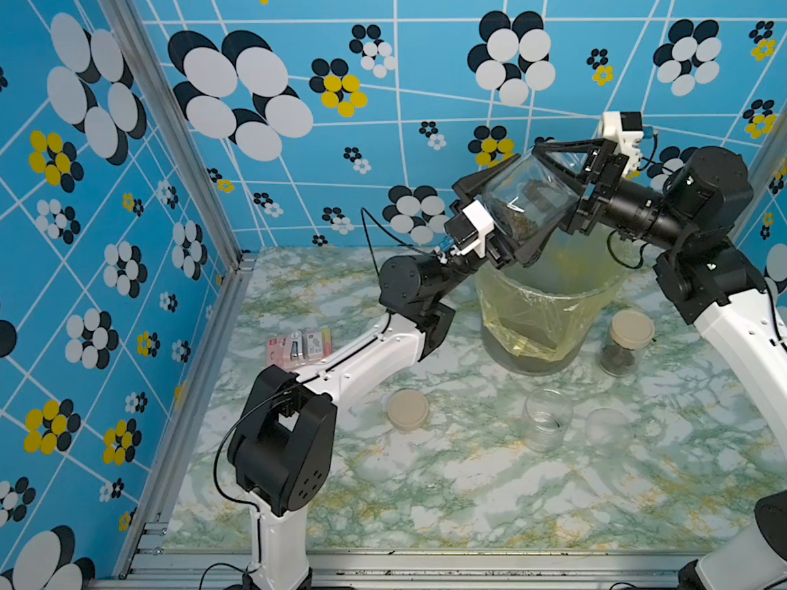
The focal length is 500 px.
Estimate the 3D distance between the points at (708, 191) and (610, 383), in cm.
58.9
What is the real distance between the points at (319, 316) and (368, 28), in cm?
58.3
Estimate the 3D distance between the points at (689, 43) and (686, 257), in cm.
56.8
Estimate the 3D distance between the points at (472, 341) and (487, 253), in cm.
48.5
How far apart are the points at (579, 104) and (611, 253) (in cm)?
50.5
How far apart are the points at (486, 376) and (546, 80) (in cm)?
58.1
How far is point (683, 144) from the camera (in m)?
1.04
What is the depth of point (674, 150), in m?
1.05
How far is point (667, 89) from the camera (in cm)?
94.8
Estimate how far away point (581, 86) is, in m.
0.95
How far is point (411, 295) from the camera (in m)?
0.58
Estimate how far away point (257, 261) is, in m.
1.23
